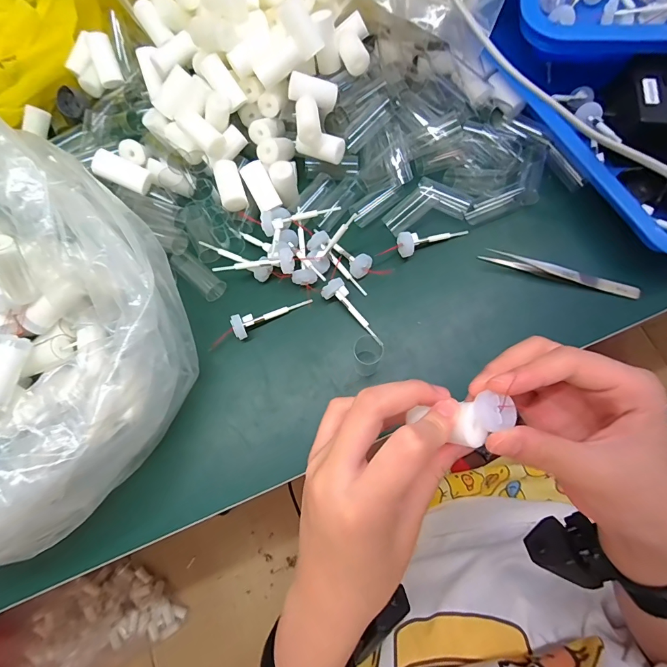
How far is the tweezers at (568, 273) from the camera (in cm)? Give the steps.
Opposite edges: (479, 256), (640, 297)
Physical size across the line of sight ~ 14.0 cm
Size in the image = sqrt((640 - 479)**2 + (297 - 256)**2) = 166 px
Focal length ~ 370 px
Depth = focal length * physical size / size in the image = 370 * 14.0 / 166 = 31.2 cm
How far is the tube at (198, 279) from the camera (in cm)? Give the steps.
Opposite edges: (172, 254), (220, 297)
Physical size across the line of sight ~ 5.6 cm
Size in the image = sqrt((220 - 172)**2 + (297 - 254)**2) = 64 px
Depth = focal length * physical size / size in the image = 370 * 5.6 / 64 = 32.4 cm
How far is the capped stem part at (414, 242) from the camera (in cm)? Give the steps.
Opposite edges: (400, 256), (467, 230)
Physical size across the line of sight ~ 6.2 cm
Size in the image = sqrt((467 - 400)**2 + (256 - 230)**2) = 72 px
Depth = focal length * physical size / size in the image = 370 * 6.2 / 72 = 31.9 cm
